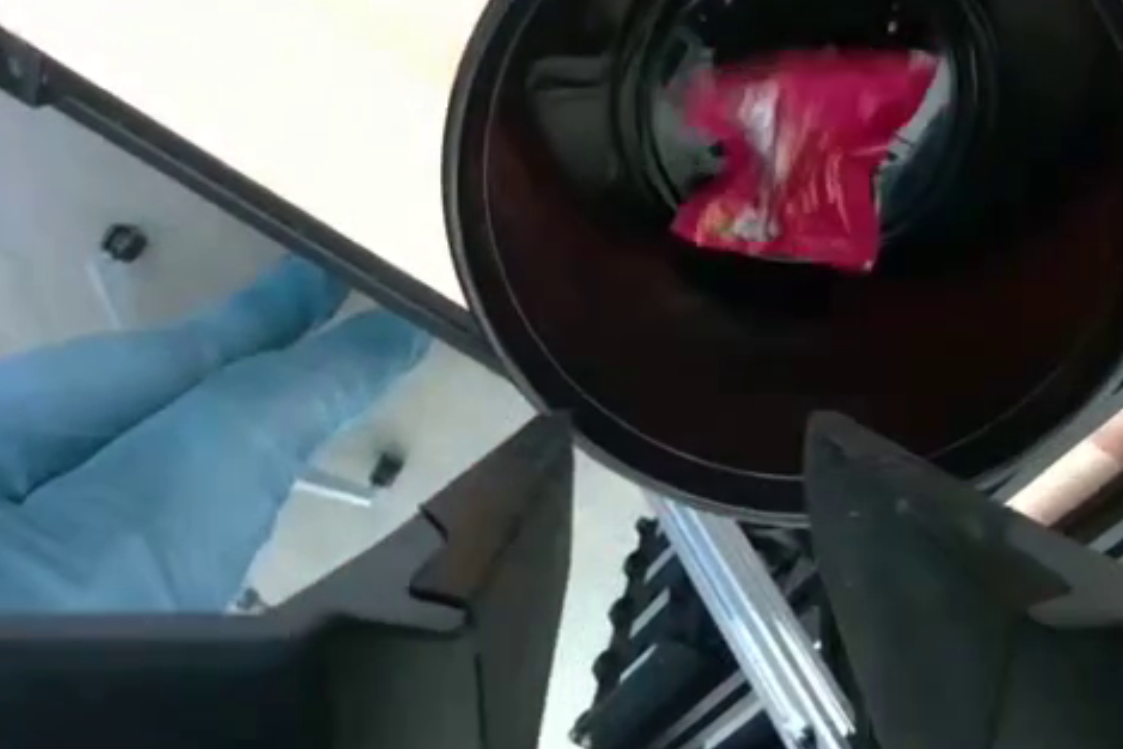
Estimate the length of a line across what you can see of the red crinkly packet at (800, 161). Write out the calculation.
True size ≈ 6.6 cm
Edge pixels: (785, 262), (817, 49)
Apparent size = √((817 - 785)² + (262 - 49)²) = 215 px
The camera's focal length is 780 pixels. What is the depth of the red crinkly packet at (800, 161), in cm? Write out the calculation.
Depth = focal length × true size / apparent size = 780 × 6.6 / 215 = 23.9 cm
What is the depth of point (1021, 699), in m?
0.06
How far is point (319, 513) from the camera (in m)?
1.73
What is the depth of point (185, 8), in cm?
28.3
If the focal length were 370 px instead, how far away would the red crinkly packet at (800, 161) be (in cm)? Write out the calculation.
Depth = focal length × true size / apparent size = 370 × 6.6 / 215 = 11.4 cm
